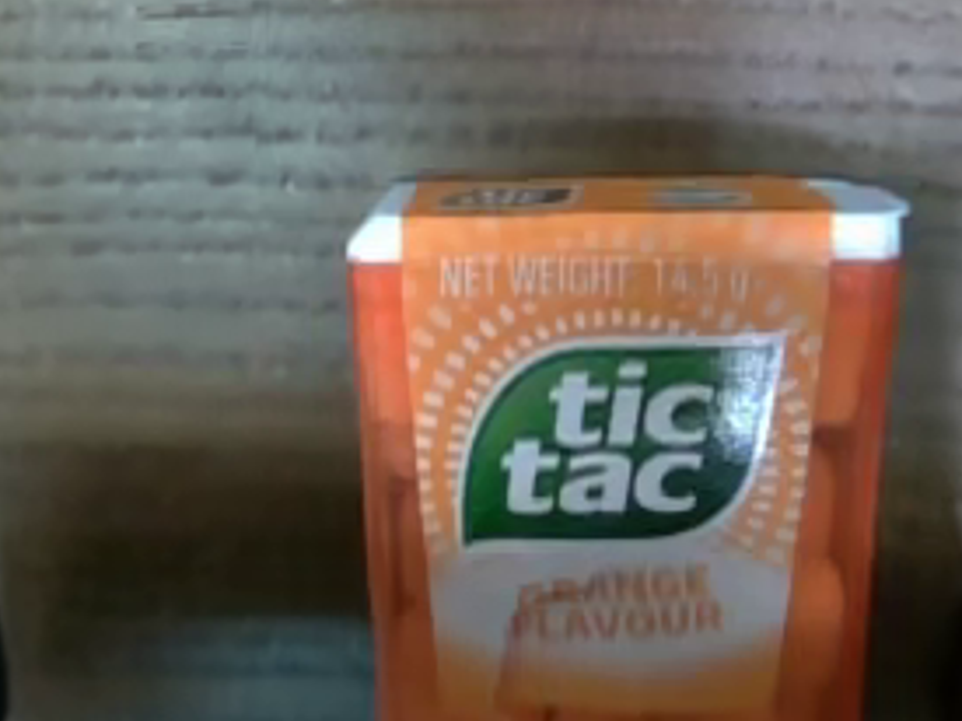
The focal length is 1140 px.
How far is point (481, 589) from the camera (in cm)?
8.2
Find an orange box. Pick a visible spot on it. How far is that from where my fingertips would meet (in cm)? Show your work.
Where the fingertips would meet: pixel (451, 654), depth: about 9.6 cm
Orange box: pixel (624, 330), depth: about 7.8 cm
Ahead = object depth - fingertip depth = 7.8 - 9.6 = -1.8 cm
Right of the fingertips: about 1.2 cm
Down from the fingertips: about -2.9 cm
Distance = sqrt(ahead^2 + right^2 + down^2) = sqrt((-1.8)^2 + 1.2^2 + (-2.9)^2) = 3.6 cm
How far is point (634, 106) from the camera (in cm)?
9.0
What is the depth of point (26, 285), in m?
0.10
